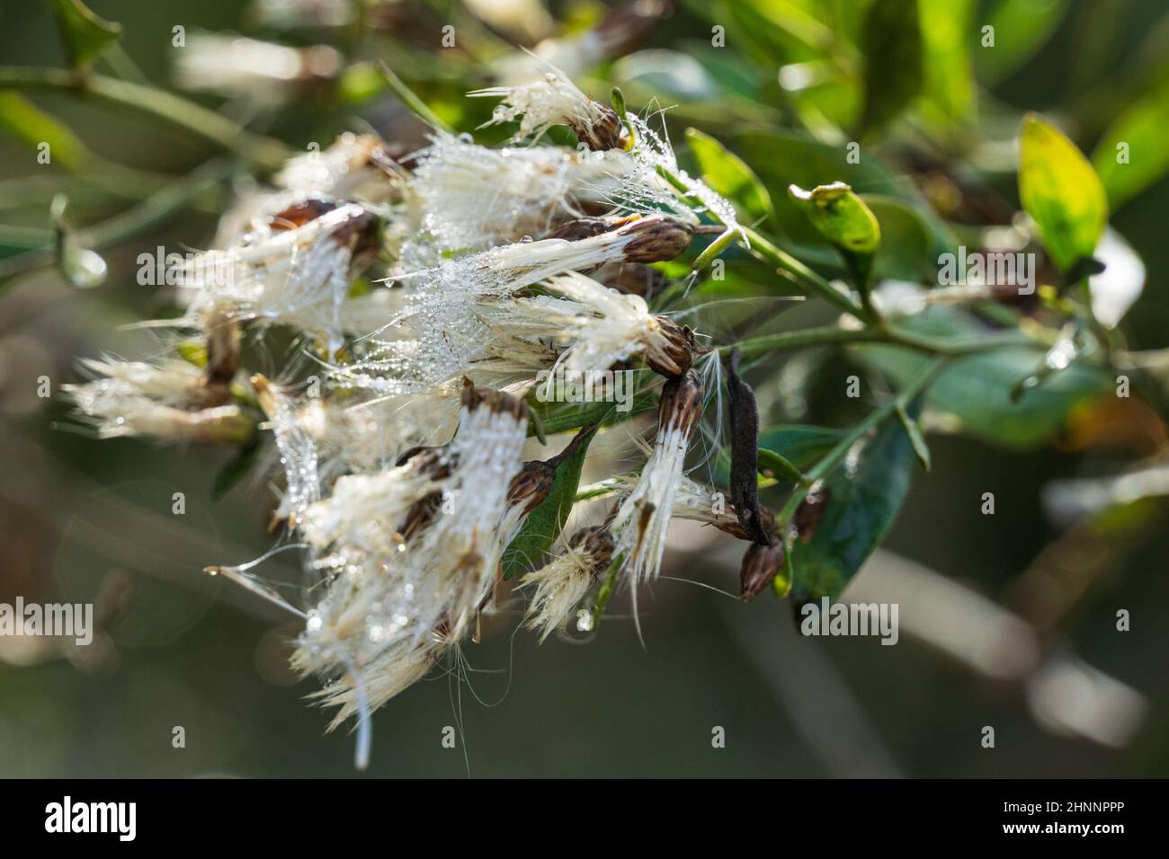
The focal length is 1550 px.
Is the breadth of the flower cluster seen at [433, 373] smaller than 2 cm? Answer yes or no. no
The plant branch seen at [858, 436] — real length? At full length, the plant branch seen at [858, 436] measures close to 1.8 cm.
What's the minimum gripper opening that fits around the plant branch seen at [858, 436]? The width of the plant branch seen at [858, 436] is 0.1 cm.
How far is the white fluffy seed head seen at [285, 274] to the plant stem seen at [878, 339]? The distance of the white fluffy seed head seen at [285, 274] from the plant stem seen at [878, 339] is about 4.6 cm.
